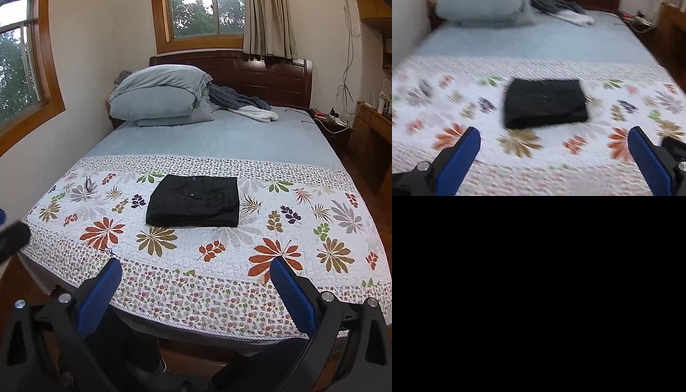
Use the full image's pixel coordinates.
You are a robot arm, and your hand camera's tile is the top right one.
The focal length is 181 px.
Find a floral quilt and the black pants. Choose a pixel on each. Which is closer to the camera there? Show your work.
Floral quilt: at (414, 115), depth ≈ 56.2 cm
Black pants: at (545, 103), depth ≈ 67.3 cm
Compare the depths: 56.2 < 67.3
Closer: floral quilt
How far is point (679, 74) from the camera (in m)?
1.966
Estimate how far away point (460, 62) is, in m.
0.917
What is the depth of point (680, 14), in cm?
174.9
